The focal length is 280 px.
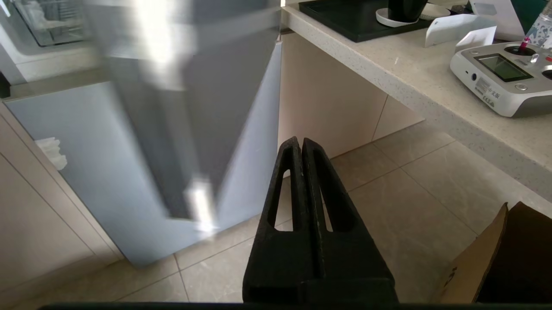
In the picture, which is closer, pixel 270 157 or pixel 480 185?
pixel 270 157

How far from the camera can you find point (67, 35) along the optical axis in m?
0.594

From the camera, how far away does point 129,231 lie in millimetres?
917

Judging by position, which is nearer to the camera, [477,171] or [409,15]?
[409,15]

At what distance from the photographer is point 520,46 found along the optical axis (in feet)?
1.695

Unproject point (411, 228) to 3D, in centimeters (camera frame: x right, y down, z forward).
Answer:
(59.5, 33.5, 124.2)

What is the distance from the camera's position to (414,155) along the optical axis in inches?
60.30

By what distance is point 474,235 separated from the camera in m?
1.226

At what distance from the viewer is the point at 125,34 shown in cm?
56.2

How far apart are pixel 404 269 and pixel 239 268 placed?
2.158 ft

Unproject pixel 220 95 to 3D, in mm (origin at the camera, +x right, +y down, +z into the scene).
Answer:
(-151, -153, 759)

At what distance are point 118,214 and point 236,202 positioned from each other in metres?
0.409

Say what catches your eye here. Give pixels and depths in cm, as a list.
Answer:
- grey remote controller (503,79): 44.8 cm
- open door (172,108): 71.4 cm

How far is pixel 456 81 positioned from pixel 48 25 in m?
0.803

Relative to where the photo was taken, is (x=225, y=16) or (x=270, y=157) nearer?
(x=225, y=16)

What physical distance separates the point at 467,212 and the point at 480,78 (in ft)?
3.543

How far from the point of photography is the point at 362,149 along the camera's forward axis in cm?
155.4

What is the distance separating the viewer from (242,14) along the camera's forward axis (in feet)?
2.132
